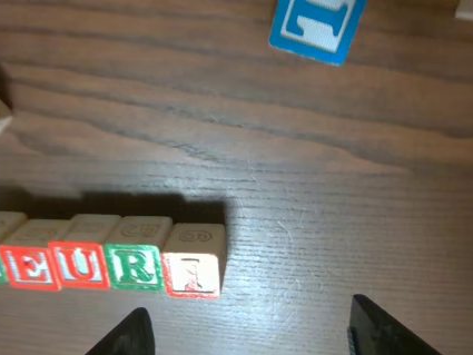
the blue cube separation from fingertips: 0.109 metres
